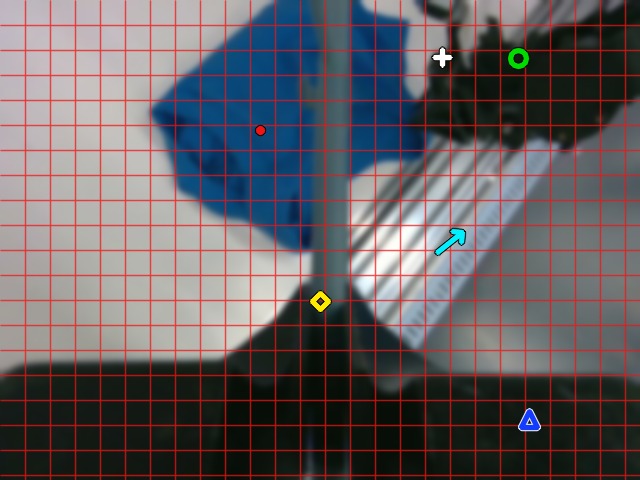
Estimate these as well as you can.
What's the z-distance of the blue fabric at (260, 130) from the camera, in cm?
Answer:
Approximately 36.3 cm
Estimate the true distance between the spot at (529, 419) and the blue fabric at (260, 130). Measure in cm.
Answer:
Approximately 36.0 cm
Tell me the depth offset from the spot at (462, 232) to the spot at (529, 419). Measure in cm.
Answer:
Approximately -45.5 cm
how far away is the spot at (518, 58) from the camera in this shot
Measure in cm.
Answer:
Approximately 30.7 cm
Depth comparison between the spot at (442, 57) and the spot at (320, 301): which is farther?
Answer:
The spot at (442, 57)
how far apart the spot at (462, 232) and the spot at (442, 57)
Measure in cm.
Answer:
Approximately 22.7 cm
